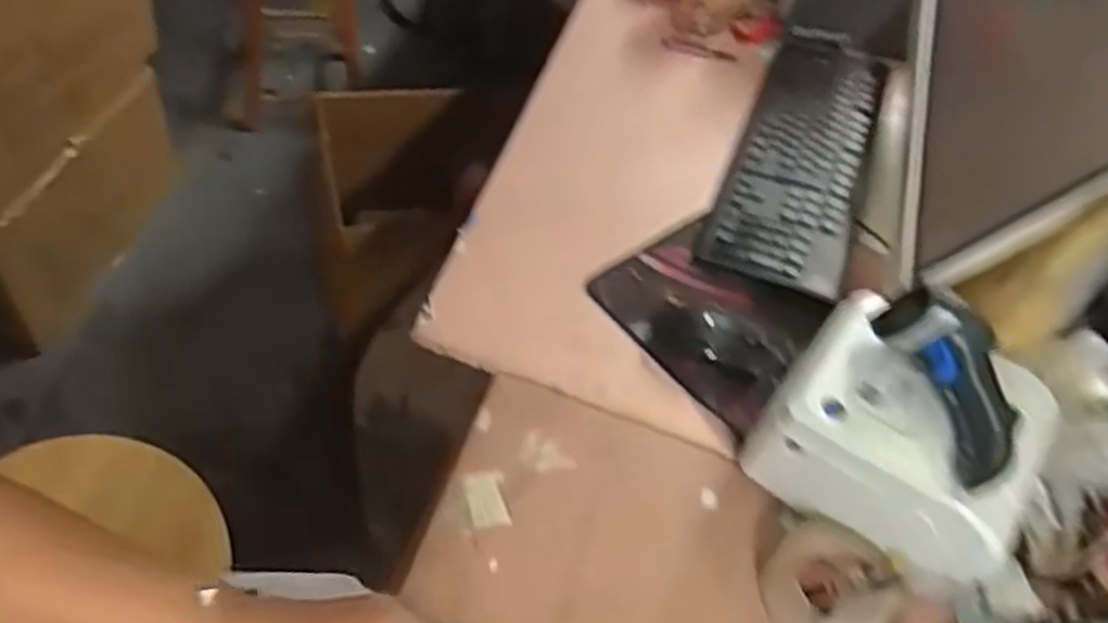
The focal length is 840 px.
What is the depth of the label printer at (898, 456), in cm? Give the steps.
Endpoints: (794, 364), (1036, 492)
True span ≈ 23.4 cm
Span in pixels = √((1036 − 794)² + (492 − 364)²) = 274 px
Distance = focal length × true span / span in pixels = 840 × 23.4 / 274 = 71.7 cm
